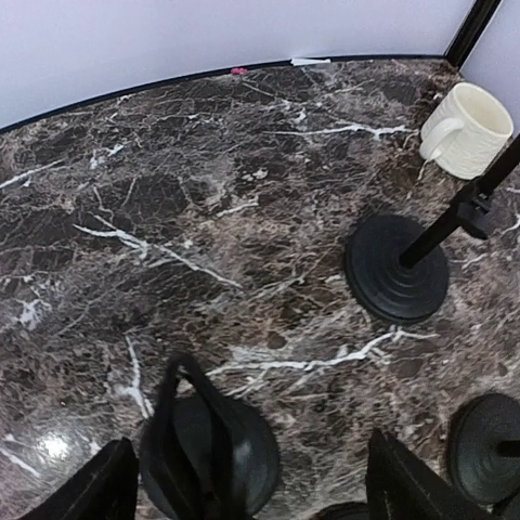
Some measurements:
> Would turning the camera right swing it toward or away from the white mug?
Toward
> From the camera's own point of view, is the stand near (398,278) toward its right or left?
Right
